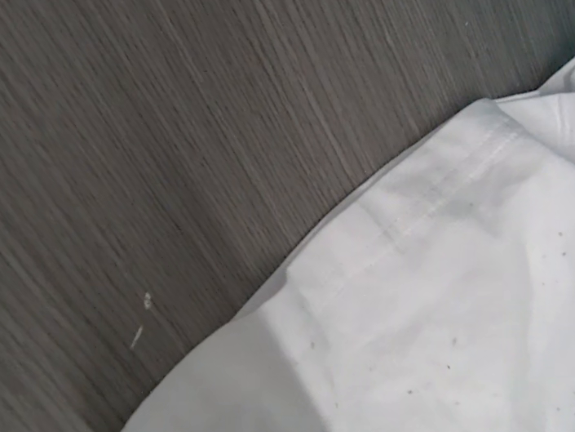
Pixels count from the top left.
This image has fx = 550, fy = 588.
the spot at (206, 103) z-depth (cm) ... 19
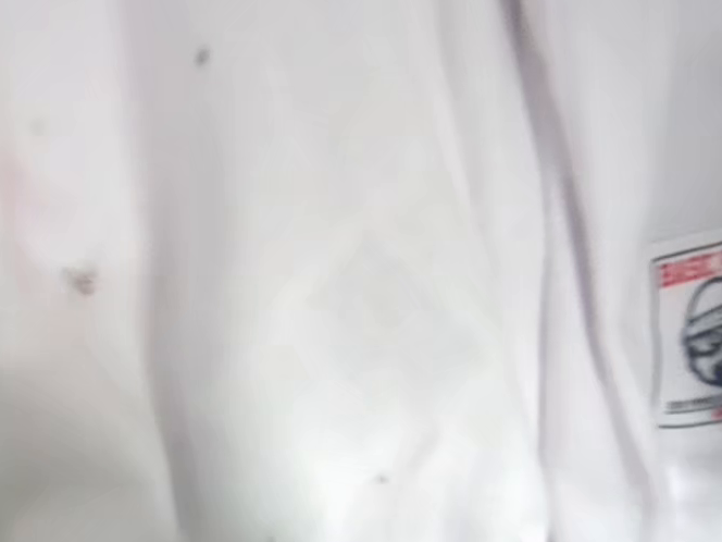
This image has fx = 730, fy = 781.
the spot at (590, 278) z-depth (cm) ... 16
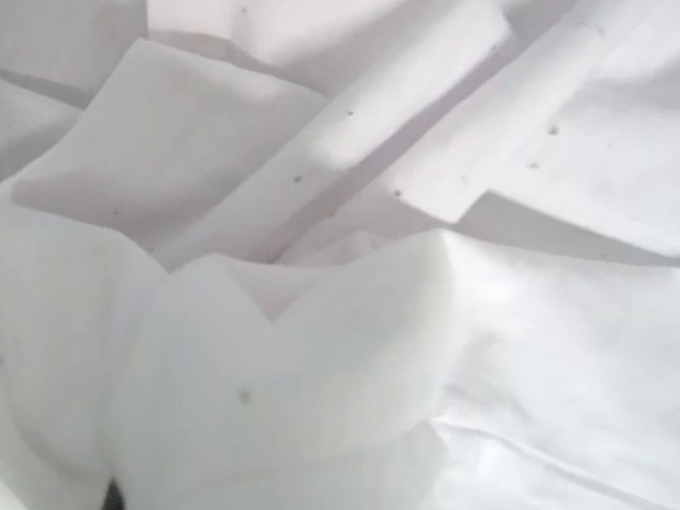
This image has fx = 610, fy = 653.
the spot at (488, 70) z-depth (cm) ... 18
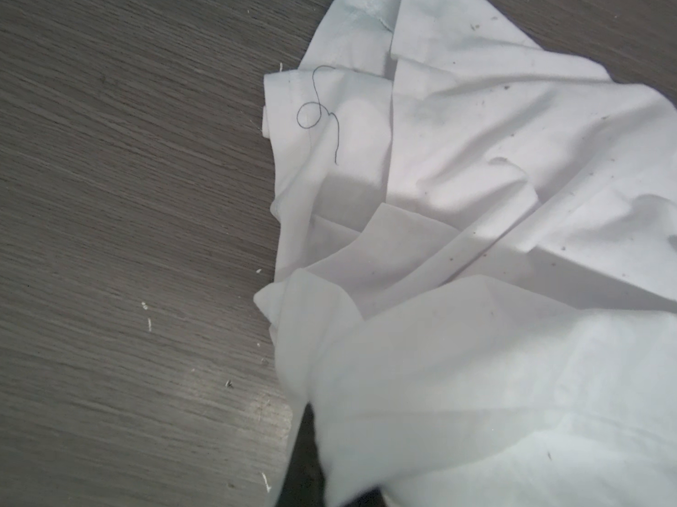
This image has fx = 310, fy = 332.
the spot at (596, 210) z-depth (cm) ... 19
